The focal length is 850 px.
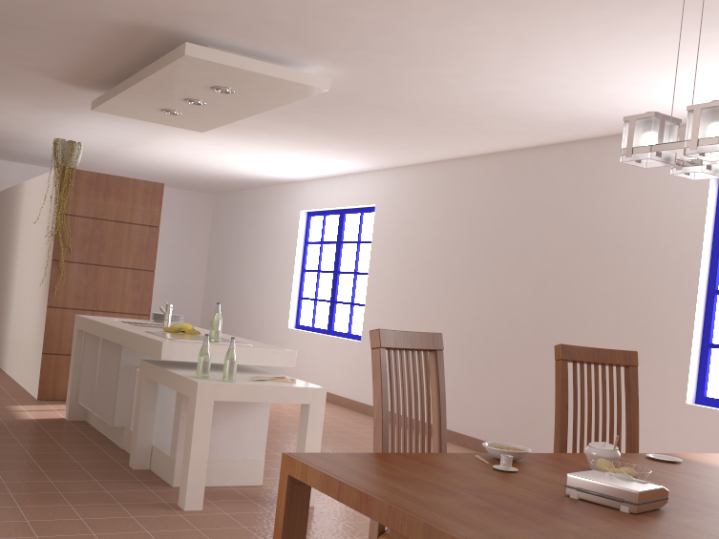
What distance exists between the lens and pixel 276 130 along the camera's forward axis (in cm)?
722

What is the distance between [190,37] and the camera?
15.6 feet

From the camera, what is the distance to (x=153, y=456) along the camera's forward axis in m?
4.96

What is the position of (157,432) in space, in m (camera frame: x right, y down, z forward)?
(-1.19, 0.96, 4.94)

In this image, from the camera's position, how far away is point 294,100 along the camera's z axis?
5.43 meters

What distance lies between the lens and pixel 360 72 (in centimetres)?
514

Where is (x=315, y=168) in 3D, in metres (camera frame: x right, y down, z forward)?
(-0.47, -1.09, 9.14)

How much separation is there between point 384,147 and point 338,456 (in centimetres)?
559

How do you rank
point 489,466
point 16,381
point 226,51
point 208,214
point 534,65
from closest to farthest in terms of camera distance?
point 489,466 → point 534,65 → point 226,51 → point 16,381 → point 208,214

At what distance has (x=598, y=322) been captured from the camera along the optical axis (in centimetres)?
603

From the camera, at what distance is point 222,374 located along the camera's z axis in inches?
172

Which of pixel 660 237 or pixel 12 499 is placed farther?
pixel 660 237

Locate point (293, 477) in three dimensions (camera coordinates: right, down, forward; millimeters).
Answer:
(-162, 512, 2062)

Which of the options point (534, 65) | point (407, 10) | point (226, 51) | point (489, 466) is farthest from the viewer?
point (226, 51)

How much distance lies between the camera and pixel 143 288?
757 centimetres

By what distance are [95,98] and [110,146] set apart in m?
2.84

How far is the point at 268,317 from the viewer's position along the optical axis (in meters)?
10.7

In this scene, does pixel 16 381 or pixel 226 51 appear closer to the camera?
pixel 226 51

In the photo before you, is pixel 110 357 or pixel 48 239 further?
pixel 48 239

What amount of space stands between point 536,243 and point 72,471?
3.83 meters

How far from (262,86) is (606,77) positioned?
6.53ft

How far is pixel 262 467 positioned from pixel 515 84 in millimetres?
2696

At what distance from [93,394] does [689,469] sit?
445 cm
